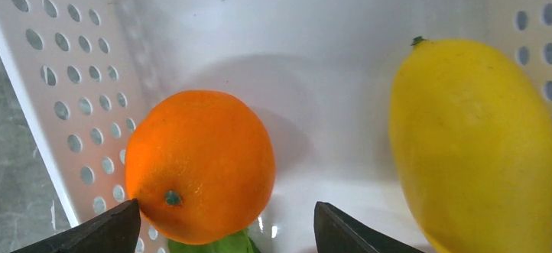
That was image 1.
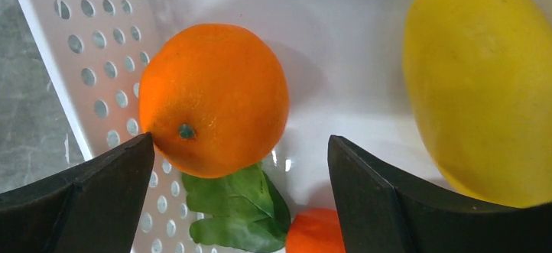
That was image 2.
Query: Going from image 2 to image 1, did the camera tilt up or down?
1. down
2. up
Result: 2.
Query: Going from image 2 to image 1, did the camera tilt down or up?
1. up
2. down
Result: 1.
